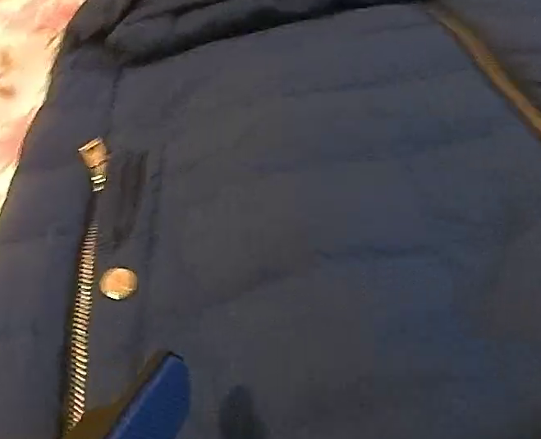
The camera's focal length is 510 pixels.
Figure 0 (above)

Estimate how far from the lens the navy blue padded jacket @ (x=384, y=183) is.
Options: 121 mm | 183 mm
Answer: 183 mm
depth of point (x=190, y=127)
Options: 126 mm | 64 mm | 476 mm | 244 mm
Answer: 244 mm
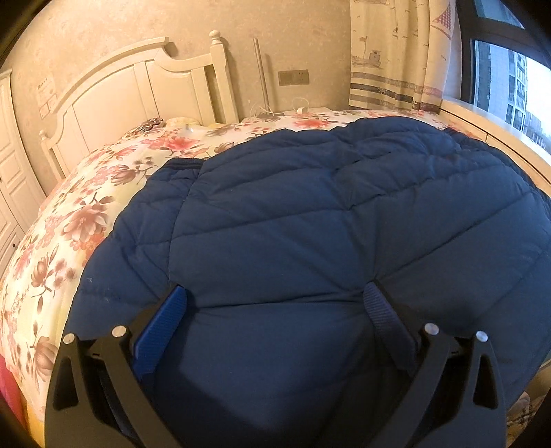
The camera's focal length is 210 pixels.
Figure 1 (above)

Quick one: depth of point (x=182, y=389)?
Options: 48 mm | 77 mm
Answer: 77 mm
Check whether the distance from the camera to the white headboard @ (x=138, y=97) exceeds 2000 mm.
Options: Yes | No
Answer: No
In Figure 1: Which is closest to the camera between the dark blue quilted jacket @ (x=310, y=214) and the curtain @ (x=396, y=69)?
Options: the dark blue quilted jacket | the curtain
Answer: the dark blue quilted jacket
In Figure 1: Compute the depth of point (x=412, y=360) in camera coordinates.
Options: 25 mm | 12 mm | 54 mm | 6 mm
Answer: 54 mm
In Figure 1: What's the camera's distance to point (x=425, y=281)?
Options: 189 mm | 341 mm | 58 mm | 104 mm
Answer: 104 mm
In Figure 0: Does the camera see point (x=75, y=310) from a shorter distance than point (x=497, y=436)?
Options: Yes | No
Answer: No
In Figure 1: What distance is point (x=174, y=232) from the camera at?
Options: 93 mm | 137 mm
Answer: 137 mm
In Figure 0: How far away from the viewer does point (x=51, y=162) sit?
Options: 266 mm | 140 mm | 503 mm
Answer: 266 mm
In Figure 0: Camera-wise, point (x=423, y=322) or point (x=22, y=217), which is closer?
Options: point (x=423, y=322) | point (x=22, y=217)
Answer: point (x=423, y=322)
